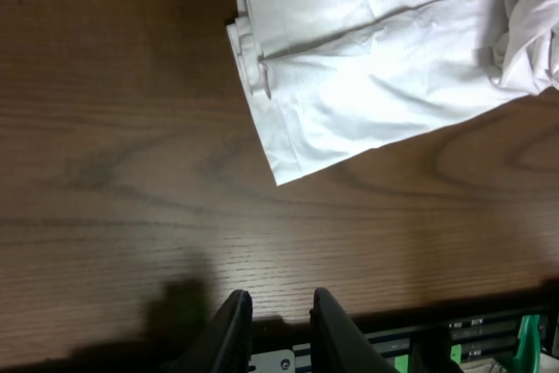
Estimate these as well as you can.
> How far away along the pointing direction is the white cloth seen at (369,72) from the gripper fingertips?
21.4 centimetres.
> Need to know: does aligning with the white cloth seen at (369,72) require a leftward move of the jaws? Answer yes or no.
No.
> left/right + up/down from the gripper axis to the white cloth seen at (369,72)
Right 7.7 centimetres / up 3.7 centimetres.
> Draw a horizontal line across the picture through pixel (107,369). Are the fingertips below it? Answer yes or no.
No.
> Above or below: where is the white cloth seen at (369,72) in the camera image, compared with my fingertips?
Above.
